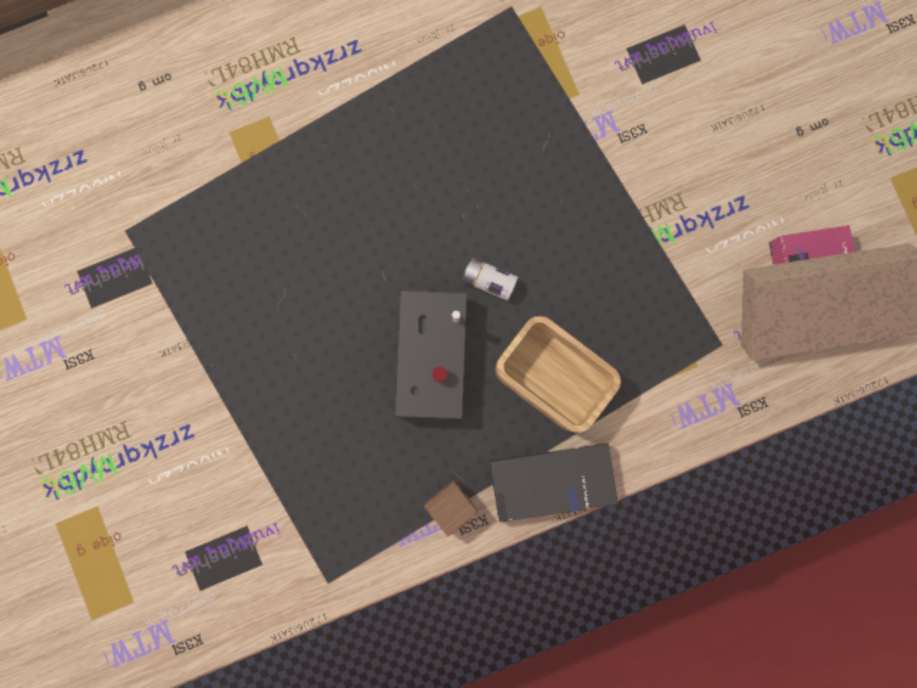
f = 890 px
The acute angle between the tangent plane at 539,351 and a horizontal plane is 0°.
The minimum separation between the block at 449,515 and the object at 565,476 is 2 centimeters.
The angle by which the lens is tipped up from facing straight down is 5°.
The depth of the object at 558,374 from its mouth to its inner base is 4 centimeters.
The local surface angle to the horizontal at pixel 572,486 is 0°.
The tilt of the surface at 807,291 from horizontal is 34°.
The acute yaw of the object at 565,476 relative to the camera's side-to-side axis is 9°.
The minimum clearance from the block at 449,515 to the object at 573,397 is 11 centimeters.
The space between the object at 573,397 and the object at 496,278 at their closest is 3 centimeters.
